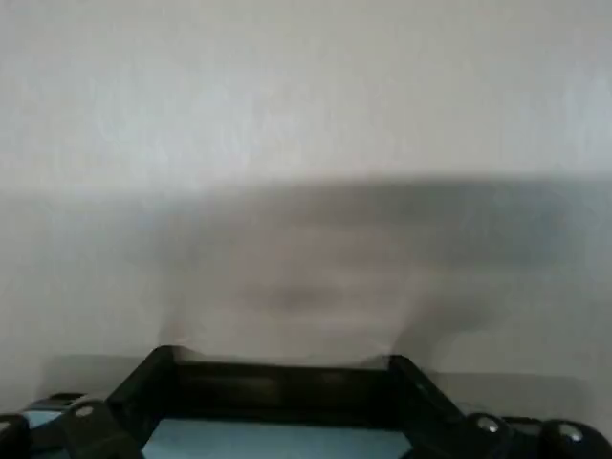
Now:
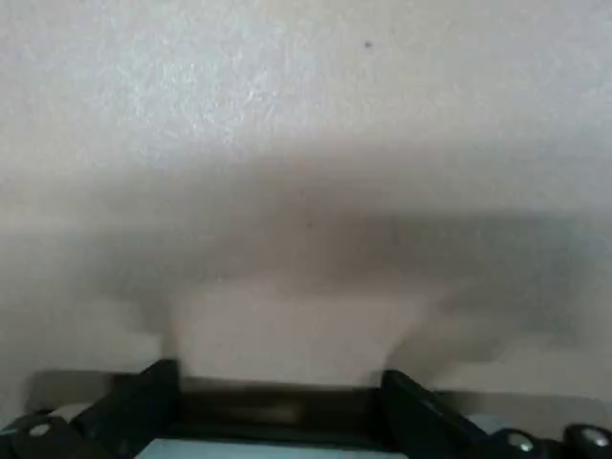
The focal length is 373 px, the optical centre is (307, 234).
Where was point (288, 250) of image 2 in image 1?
out of view
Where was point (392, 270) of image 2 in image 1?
out of view
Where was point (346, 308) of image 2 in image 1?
out of view
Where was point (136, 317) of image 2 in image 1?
out of view
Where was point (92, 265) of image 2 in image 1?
out of view
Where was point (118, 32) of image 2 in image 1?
out of view
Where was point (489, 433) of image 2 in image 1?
on the gripper
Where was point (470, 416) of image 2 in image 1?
on the gripper
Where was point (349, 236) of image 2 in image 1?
out of view
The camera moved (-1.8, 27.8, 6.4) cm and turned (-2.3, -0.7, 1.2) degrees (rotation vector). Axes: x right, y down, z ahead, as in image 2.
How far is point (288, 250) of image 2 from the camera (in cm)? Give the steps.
Match in image 1: out of view, so can't triangulate
Estimated depth ≈ 11.9 cm
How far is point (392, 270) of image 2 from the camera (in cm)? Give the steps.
Match in image 1: out of view, so can't triangulate
Estimated depth ≈ 11.7 cm
